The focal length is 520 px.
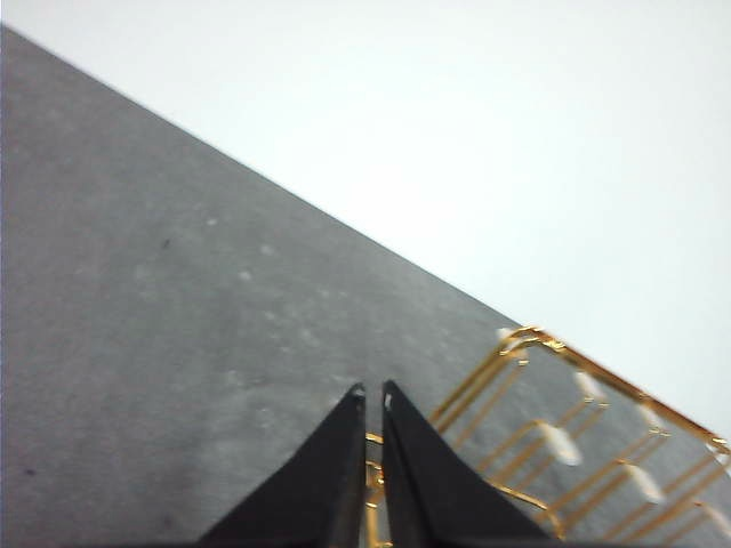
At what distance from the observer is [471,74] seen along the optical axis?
2.229ft

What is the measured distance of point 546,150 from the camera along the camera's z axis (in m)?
0.75

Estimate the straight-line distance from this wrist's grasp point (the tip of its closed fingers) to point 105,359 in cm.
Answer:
27.7

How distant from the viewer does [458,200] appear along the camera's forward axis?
776 mm

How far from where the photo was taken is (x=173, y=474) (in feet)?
1.00

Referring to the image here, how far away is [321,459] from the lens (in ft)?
0.29

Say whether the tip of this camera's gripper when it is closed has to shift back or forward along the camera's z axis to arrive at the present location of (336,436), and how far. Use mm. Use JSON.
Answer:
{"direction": "back", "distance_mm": 28}

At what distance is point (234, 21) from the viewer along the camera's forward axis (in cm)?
62.5

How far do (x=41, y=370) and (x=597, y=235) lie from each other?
0.77 m

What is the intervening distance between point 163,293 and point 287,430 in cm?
14.9

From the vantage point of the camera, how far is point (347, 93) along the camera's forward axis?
680mm

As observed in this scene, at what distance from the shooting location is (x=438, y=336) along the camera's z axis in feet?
2.21

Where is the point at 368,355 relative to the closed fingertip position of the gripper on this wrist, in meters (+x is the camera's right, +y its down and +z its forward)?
(-0.007, 0.054, 0.409)

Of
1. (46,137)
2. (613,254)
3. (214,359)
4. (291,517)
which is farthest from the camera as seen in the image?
(613,254)

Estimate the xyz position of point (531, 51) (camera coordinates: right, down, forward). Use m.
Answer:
(0.203, -0.287, 0.672)

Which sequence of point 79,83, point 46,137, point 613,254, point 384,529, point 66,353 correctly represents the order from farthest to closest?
1. point 613,254
2. point 79,83
3. point 46,137
4. point 384,529
5. point 66,353

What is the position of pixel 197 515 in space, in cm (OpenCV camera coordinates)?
(-9.9, 13.5, 29.3)

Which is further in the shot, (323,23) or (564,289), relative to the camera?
(564,289)

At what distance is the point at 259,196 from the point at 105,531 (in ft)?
1.57

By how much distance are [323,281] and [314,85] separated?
0.863 feet

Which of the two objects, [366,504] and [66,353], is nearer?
[66,353]

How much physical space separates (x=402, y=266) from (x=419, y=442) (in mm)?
704

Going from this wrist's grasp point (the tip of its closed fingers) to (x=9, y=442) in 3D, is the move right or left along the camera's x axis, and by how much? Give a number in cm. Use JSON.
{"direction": "left", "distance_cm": 18.5}

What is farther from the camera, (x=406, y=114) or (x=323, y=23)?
(x=406, y=114)

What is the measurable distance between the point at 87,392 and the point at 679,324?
972 millimetres

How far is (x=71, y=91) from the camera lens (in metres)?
0.59

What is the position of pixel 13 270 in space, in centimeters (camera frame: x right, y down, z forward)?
(-24.1, -0.3, 34.8)
